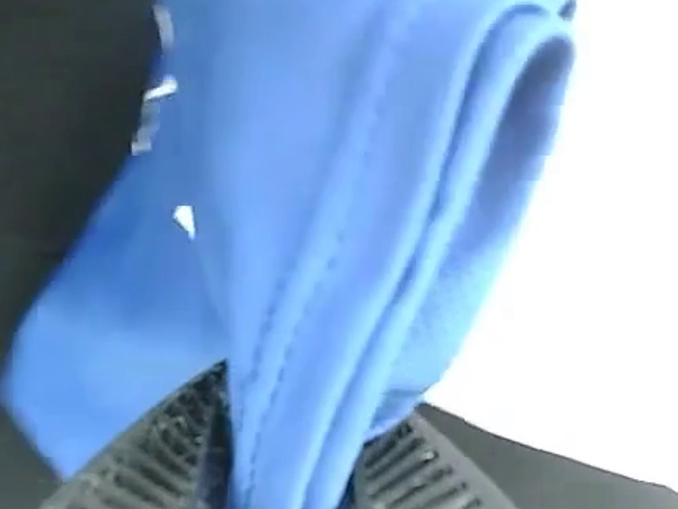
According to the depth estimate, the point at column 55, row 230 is 24.4 cm from the camera.
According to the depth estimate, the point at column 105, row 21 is 23.6 cm from the camera.
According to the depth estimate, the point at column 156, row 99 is 24.0 cm from the camera.
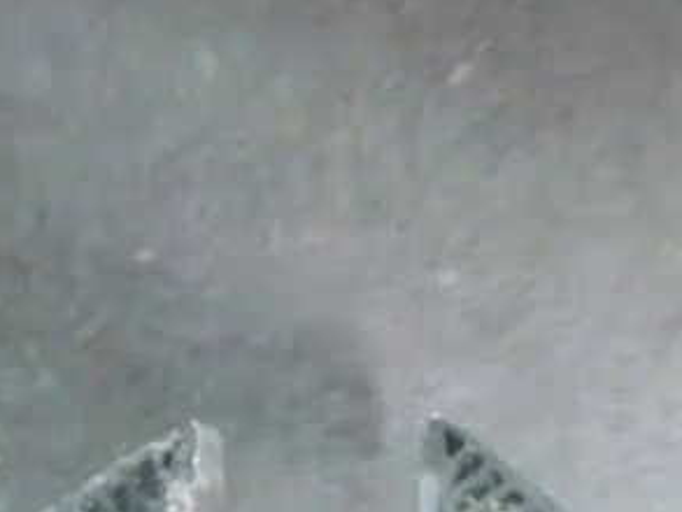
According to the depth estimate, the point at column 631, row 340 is 14.1 cm from the camera.
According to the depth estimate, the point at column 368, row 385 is 13.3 cm from the camera.
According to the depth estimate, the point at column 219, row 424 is 12.9 cm from the camera.
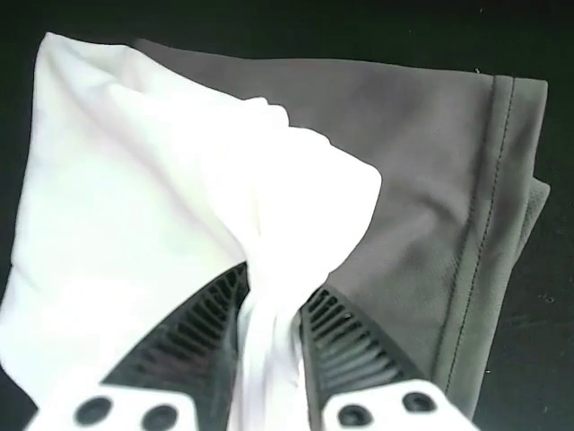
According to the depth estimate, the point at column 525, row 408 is 26.1 cm from the camera.
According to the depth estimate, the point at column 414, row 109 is 24.2 cm from the camera.
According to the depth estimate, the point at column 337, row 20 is 23.8 cm from the camera.
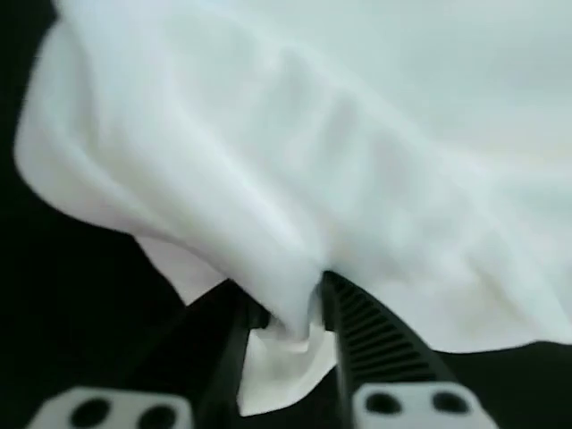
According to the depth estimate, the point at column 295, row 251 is 12.8 cm from the camera.
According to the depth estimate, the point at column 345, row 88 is 12.0 cm from the camera.
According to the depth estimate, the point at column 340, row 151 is 12.3 cm from the camera.
